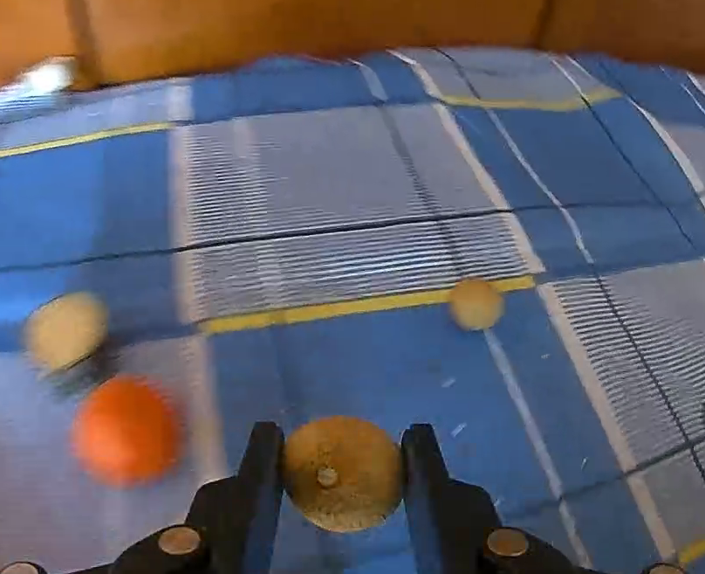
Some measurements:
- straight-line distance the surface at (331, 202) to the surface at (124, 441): 6.6 in
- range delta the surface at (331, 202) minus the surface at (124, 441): 4.8 in
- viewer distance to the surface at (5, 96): 12.3 in
